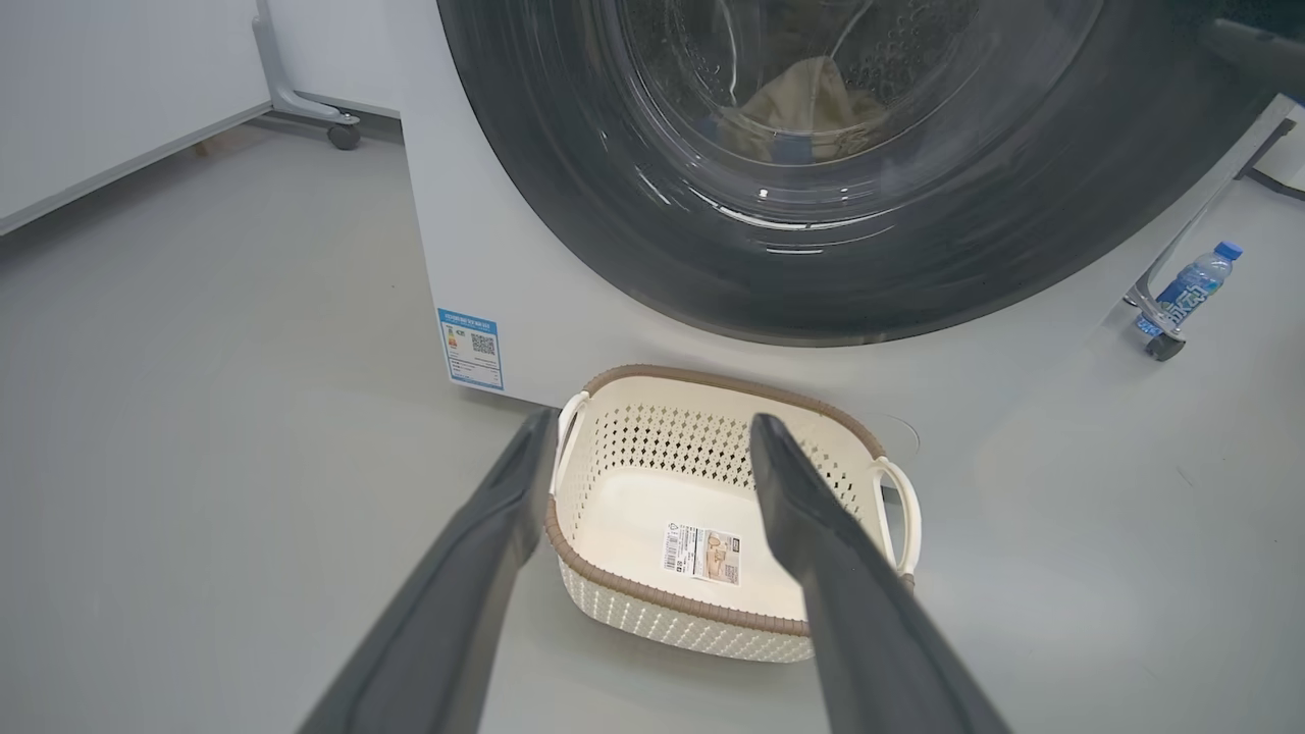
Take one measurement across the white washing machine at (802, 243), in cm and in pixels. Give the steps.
Real size ≈ 58.7 cm
Endpoints: (423, 243), (1168, 243)
Apparent size = 1168 - 423 = 745 px
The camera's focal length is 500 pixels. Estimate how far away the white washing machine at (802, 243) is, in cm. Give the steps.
Distance from the camera = focal length × real size / apparent size = 500 × 58.7 / 745 = 39.4 cm
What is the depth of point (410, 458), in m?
0.541
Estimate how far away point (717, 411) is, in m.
0.512
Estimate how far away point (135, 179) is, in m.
0.849
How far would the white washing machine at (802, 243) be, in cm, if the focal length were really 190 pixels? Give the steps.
Distance from the camera = focal length × real size / apparent size = 190 × 58.7 / 745 = 15.0 cm
